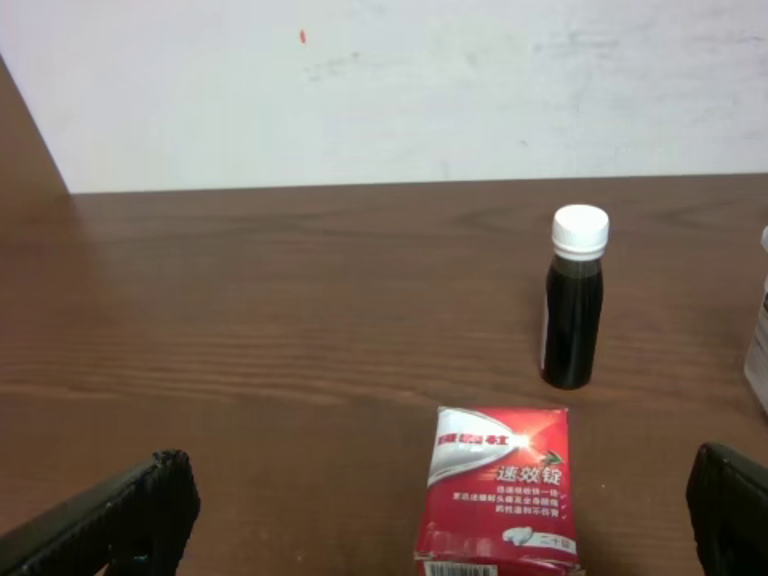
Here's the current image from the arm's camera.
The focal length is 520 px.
To be horizontally centred in the photo, the white cap near (580, 221) would need to move left.
The gripper is, relative to the bottle near (573, 306) in this image, on the left.
